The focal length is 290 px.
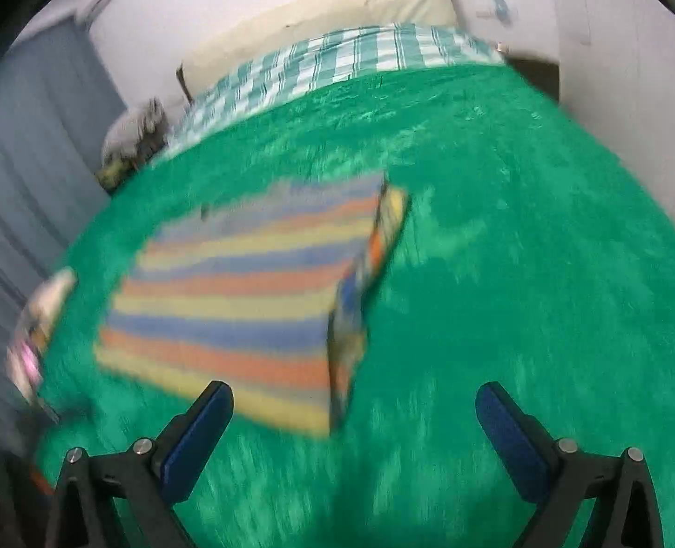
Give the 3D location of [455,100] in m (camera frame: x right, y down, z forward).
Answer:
(0.200, -0.312, 0.414)

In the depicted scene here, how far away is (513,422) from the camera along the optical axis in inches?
2.59

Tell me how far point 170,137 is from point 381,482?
229.0 cm

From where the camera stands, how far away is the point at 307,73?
1034 mm

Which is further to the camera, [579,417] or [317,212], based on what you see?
[317,212]

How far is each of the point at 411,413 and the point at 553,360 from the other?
0.091 m

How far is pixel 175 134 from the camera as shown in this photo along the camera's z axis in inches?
62.20

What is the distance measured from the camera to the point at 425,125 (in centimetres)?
35.7

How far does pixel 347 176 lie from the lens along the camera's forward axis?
322 millimetres

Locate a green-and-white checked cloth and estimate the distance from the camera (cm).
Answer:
(349, 56), 96.4 cm

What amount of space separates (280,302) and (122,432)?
21.9 centimetres

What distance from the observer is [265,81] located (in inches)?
45.57

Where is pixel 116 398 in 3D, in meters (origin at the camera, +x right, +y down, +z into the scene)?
(-0.250, 0.129, 0.229)

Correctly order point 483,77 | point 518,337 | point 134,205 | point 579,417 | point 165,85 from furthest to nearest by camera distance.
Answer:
point 165,85, point 134,205, point 483,77, point 518,337, point 579,417

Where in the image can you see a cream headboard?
[320,23]

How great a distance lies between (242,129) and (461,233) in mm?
815

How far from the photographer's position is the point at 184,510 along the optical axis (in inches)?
5.42

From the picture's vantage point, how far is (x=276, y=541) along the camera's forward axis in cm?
11.4

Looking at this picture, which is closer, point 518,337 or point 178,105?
point 518,337
